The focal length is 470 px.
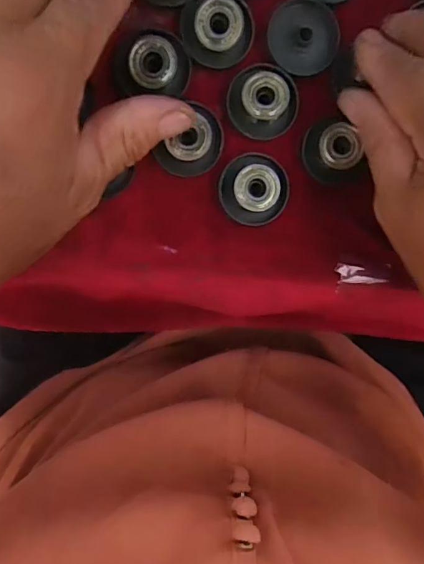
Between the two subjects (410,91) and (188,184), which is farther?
(188,184)

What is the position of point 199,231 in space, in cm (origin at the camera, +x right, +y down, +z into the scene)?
(-0.6, -2.4, 22.5)

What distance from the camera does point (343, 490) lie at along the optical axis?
0.237 m

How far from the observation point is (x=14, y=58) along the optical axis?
0.141 metres

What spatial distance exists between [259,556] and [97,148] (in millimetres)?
168

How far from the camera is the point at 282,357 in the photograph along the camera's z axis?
0.343 m

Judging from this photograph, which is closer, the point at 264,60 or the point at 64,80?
the point at 64,80

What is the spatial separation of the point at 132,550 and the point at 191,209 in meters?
0.147

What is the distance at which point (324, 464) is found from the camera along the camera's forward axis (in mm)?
245

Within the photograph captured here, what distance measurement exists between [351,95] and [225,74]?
0.189 feet

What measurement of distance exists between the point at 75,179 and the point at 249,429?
166 mm

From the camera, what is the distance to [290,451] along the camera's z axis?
0.252 metres

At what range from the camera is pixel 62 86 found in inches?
5.77

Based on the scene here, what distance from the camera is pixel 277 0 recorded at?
214 millimetres

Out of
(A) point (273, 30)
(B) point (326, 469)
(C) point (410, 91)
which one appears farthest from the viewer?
(B) point (326, 469)

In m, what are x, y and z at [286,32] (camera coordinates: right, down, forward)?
(0.034, -0.113, 0.217)

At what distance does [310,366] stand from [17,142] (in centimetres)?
27.3

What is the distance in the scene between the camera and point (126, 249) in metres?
0.218

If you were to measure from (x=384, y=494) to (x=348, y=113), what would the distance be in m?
0.188

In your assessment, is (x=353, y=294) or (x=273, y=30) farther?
(x=353, y=294)

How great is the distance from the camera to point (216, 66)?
8.52 inches

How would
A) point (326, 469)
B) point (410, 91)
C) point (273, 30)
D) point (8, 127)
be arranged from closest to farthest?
point (8, 127)
point (410, 91)
point (273, 30)
point (326, 469)

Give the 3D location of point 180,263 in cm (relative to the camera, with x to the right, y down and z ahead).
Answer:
(-1.5, -0.9, 22.9)
